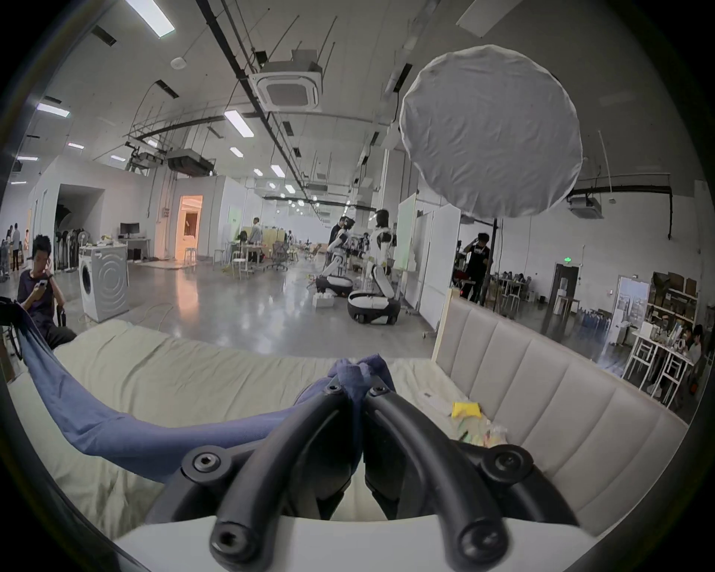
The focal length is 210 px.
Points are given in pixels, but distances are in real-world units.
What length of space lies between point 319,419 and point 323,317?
2.885m

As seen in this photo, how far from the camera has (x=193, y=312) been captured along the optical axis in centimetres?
228.9

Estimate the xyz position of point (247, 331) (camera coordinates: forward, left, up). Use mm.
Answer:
(2133, 1243, -509)

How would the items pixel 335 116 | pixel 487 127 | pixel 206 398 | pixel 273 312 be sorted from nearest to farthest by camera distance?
1. pixel 206 398
2. pixel 487 127
3. pixel 273 312
4. pixel 335 116

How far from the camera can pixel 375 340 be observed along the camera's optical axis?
2.327m

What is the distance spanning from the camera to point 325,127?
17.891 feet

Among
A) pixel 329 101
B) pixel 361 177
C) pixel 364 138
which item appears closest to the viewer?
pixel 329 101

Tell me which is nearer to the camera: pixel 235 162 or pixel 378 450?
pixel 378 450

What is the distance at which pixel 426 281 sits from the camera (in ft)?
10.561

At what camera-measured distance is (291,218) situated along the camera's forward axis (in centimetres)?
672.7

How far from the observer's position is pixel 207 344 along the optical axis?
82.6 centimetres

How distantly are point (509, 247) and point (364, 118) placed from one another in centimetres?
689.1

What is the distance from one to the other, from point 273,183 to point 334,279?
5.307m

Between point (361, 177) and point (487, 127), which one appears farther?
point (361, 177)

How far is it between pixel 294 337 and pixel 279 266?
4558mm

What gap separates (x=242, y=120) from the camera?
2.940 metres

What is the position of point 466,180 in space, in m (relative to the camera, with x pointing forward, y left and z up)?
(0.824, -0.504, 0.492)

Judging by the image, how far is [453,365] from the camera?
835 millimetres

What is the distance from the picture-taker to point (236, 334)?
2.017 m

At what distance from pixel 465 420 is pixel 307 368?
645mm

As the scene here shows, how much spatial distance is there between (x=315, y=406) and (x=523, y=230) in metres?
8.781

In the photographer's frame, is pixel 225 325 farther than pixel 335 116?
No

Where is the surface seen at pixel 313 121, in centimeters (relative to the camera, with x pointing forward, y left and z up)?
(517.3, 138.2, 512.6)
